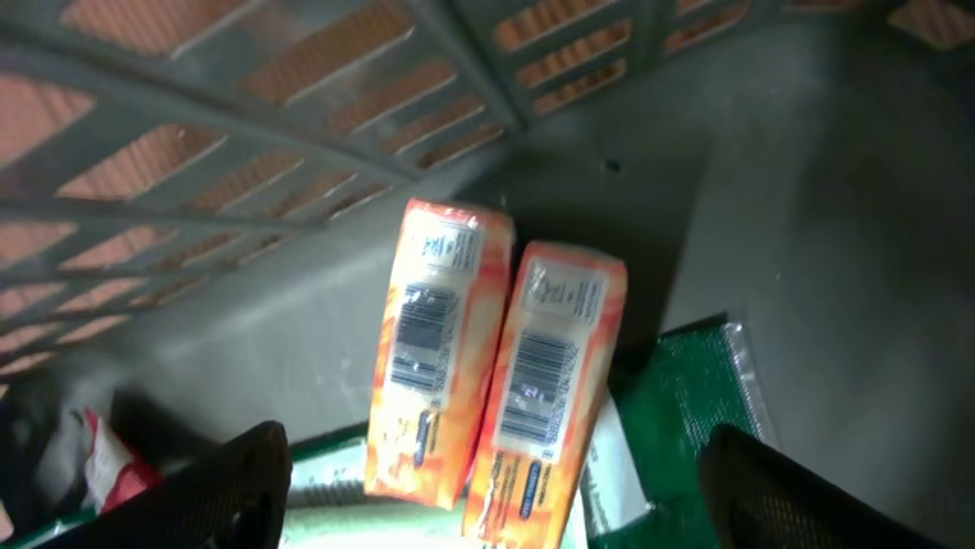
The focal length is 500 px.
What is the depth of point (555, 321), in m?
0.109
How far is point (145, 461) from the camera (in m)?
0.192
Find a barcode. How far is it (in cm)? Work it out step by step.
Position in the image: (540, 386)
Opposite edges: (527, 441), (550, 338)
Apparent span = sqrt((550 - 527)**2 + (441 - 338)**2) = 106 px
Actual span ~ 2.4 cm
Depth = focal length * actual span / apparent span = 500 * 2.4 / 106 = 11.3 cm
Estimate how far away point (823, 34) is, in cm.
13.5
